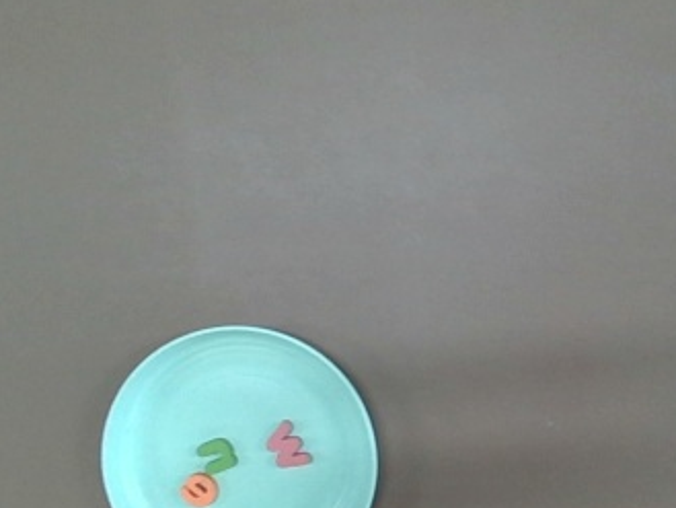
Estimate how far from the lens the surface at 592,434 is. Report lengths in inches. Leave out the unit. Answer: 22.1
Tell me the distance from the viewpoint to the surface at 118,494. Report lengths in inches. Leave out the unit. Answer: 22.6
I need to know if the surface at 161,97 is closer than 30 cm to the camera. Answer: No
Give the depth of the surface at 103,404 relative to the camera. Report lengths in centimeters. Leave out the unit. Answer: 59.9
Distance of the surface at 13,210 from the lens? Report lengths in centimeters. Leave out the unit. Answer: 60.3
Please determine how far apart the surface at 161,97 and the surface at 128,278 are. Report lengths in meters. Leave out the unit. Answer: 0.132
